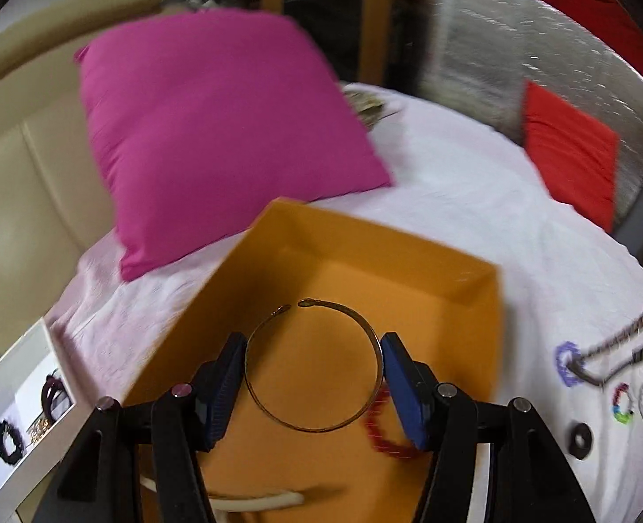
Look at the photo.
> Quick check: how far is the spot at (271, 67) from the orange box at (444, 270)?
29.3 cm
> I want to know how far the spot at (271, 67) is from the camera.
26.2 cm
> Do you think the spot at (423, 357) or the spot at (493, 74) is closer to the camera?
The spot at (423, 357)
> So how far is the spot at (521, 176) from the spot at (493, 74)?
53.1 cm
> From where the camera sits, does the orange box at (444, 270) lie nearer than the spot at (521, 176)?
Yes
